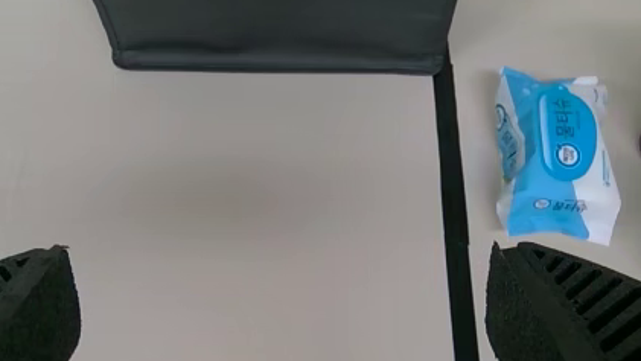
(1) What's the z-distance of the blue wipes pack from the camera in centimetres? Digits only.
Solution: 43.9
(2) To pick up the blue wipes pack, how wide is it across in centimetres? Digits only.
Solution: 8.2
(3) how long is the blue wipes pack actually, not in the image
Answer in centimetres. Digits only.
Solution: 12.0
